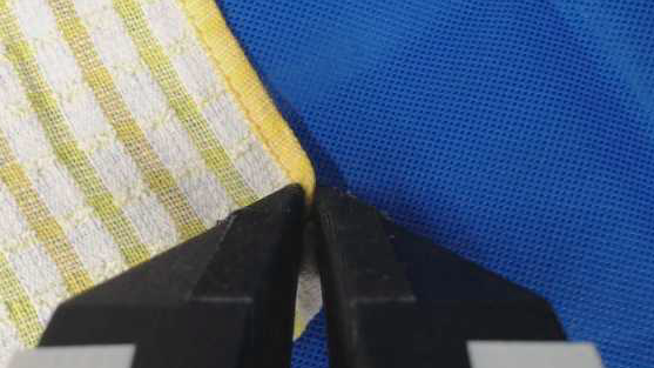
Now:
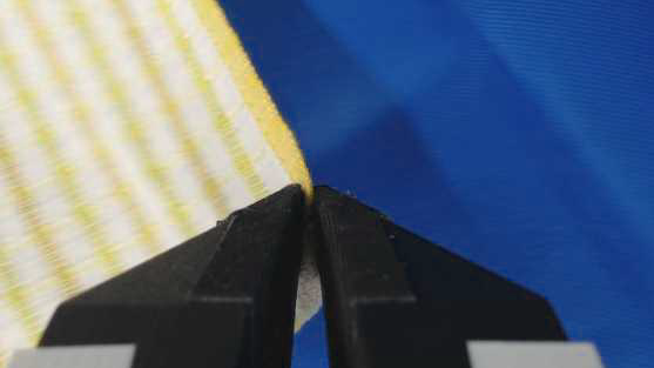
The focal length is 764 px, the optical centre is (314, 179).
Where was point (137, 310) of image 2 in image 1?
on the gripper
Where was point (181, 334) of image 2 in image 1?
on the gripper
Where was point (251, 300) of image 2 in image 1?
on the gripper
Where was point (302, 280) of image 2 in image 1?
on the gripper
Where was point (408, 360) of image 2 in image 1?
on the gripper
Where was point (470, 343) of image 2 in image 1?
on the gripper
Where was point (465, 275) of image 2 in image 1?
on the gripper
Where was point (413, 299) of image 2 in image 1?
on the gripper
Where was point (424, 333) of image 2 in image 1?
on the gripper
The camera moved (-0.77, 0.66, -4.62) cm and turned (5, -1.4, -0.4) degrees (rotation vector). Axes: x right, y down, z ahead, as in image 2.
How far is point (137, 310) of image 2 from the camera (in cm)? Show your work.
Match in image 1: it moves with the camera, so can't triangulate
Estimated depth ≈ 8.6 cm
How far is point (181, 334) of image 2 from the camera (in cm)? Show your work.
Match in image 1: it moves with the camera, so can't triangulate
Estimated depth ≈ 8.1 cm
